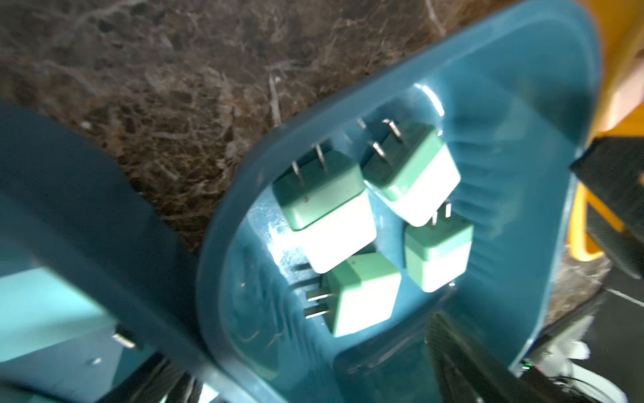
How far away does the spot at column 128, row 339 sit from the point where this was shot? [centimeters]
11.8 cm

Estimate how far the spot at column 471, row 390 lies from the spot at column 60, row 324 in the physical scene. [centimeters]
14.3 cm

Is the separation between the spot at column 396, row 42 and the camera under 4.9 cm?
No

